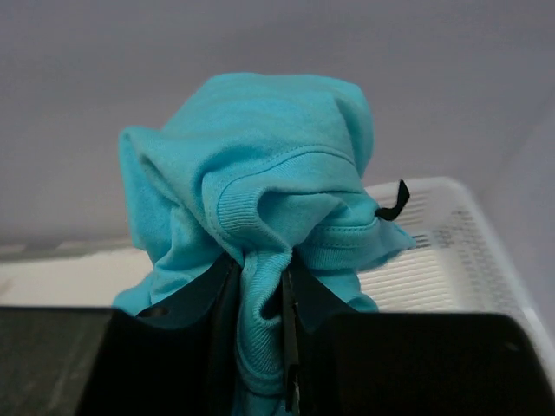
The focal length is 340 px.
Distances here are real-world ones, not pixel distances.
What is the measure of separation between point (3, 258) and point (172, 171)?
78.6cm

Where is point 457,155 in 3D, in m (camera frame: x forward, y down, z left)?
(0.500, -0.086, -0.266)

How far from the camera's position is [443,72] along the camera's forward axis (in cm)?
37.8

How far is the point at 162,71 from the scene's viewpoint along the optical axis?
35.9cm

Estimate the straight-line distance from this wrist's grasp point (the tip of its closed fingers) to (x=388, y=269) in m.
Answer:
0.468

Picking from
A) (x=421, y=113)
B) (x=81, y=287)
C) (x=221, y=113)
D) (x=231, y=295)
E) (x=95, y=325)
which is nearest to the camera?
(x=95, y=325)

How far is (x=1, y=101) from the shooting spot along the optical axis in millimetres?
380

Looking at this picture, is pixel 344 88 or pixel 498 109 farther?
pixel 498 109

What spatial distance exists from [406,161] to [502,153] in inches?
5.45

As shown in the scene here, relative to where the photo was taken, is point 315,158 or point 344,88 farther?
point 344,88

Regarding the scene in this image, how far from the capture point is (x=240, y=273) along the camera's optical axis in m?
0.108

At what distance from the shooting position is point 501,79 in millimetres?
389

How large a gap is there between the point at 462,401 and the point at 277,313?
79mm

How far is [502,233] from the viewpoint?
20.30 inches

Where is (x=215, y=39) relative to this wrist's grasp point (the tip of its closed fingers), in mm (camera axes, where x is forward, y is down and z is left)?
(183, -188, 55)

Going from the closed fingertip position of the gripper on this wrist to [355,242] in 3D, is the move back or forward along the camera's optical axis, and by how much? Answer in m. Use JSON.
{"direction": "back", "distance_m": 0.023}

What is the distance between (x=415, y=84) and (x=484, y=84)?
0.083 metres

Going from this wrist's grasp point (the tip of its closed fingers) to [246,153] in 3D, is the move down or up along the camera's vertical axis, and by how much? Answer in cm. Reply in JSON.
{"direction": "up", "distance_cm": 3.7}

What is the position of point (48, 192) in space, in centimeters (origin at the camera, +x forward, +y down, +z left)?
(52.4, -3.2, 35.8)

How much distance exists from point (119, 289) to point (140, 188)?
0.554m

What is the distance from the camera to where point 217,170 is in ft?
0.380

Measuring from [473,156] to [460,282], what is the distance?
7.56 inches

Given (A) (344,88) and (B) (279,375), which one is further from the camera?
(A) (344,88)

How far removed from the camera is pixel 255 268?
106 mm

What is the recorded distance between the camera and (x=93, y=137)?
432 millimetres

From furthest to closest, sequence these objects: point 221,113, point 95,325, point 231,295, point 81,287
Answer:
1. point 81,287
2. point 221,113
3. point 231,295
4. point 95,325

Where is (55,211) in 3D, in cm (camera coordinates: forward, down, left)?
(56.8, -0.2, 37.6)
